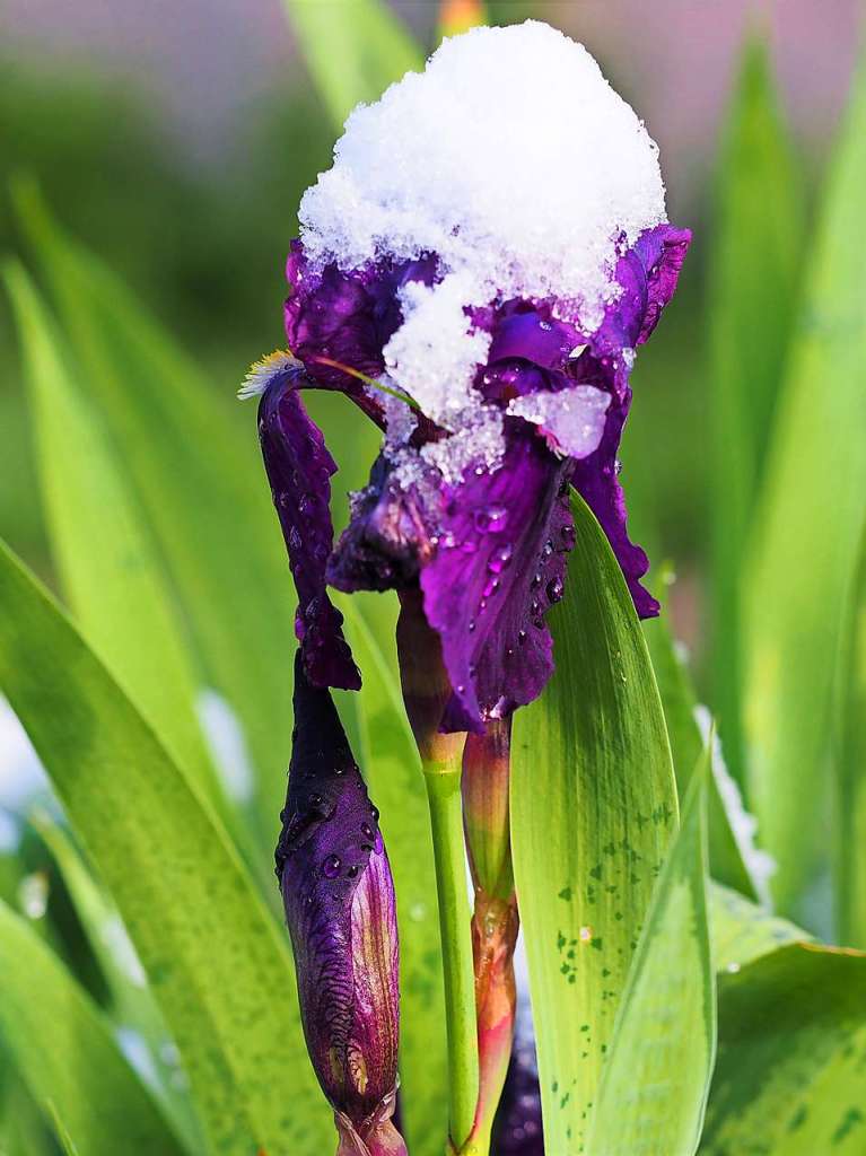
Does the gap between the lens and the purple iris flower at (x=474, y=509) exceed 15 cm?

Yes

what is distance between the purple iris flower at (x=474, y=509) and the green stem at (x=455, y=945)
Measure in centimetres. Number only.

6.8

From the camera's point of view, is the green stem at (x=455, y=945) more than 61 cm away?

No

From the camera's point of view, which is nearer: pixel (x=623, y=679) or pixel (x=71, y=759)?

pixel (x=623, y=679)

